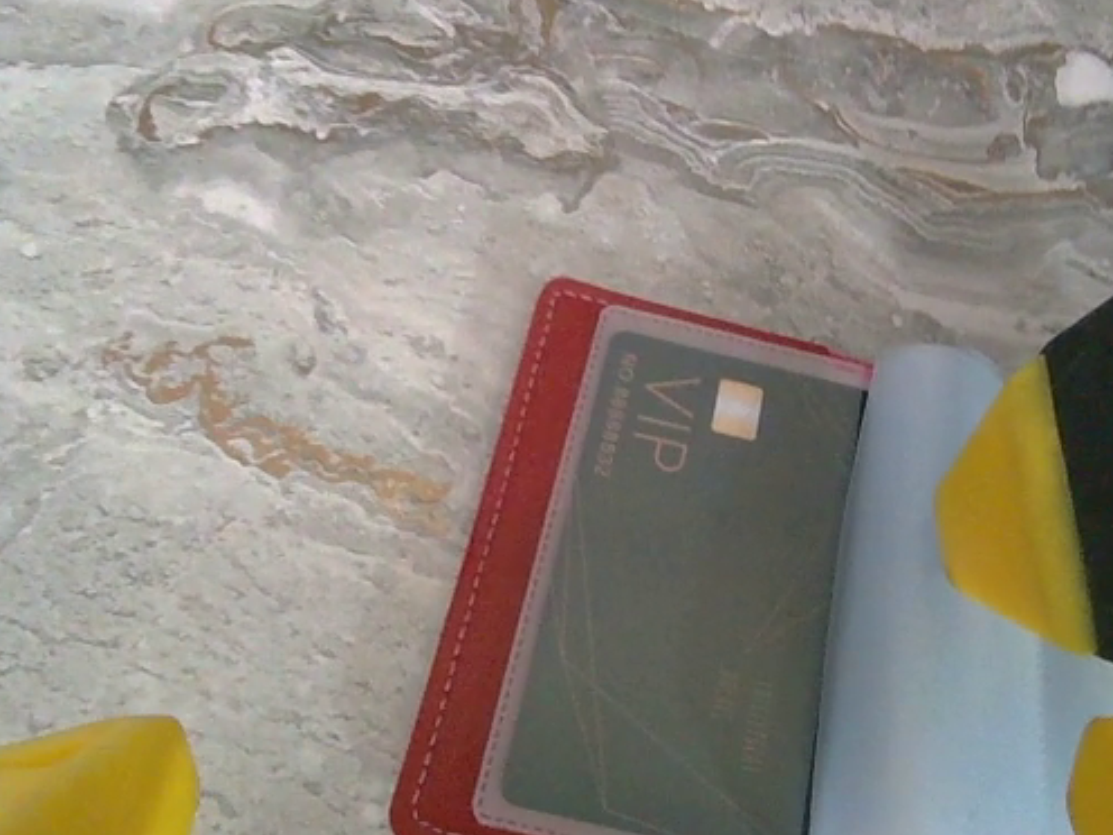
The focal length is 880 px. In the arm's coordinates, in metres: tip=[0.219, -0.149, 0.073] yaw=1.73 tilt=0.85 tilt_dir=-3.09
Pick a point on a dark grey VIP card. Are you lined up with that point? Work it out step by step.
Dark grey VIP card: at (665, 726)
Where the gripper would land if it went straight down: (591, 780)
Error right in the picture ≈ 0.012 m
Error up in the picture ≈ 0.008 m
Picture right, in the arm's axes = (cos(yaw), sin(yaw)) = (cos(1.73), sin(1.73)) = (-0.159, 0.987)
Picture up, in the arm's axes = (-sin(yaw), cos(yaw)) = (-0.987, -0.159)
Move = error right × picture right + error up × picture up = 0.012 × (-0.159, 0.987) + 0.008 × (-0.987, -0.159) = (-0.010, 0.011) m
Target = tip + move = (0.219, -0.149) + (-0.010, 0.011) = (0.209, -0.138) m
Length of the move = √((-0.010)² + 0.011²) = 0.015 m
Lined up (within 0.02 m)? 0.015 < 0.02, so yes
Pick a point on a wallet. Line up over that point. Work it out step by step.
Wallet: at (721, 694)
Where the gripper would land if it went straight down: (591, 780)
Error right in the picture ≈ 0.022 m
Error up in the picture ≈ 0.014 m
Picture right, in the arm's axes = (cos(yaw), sin(yaw)) = (cos(1.73), sin(1.73)) = (-0.159, 0.987)
Picture up, in the arm's axes = (-sin(yaw), cos(yaw)) = (-0.987, -0.159)
Move = error right × picture right + error up × picture up = 0.022 × (-0.159, 0.987) + 0.014 × (-0.987, -0.159) = (-0.017, 0.019) m
Target = tip + move = (0.219, -0.149) + (-0.017, 0.019) = (0.202, -0.130) m
Length of the move = √((-0.017)² + 0.019²) = 0.025 m
Lined up before the move (within 0.02 m)? 0.025 ≥ 0.02, so no
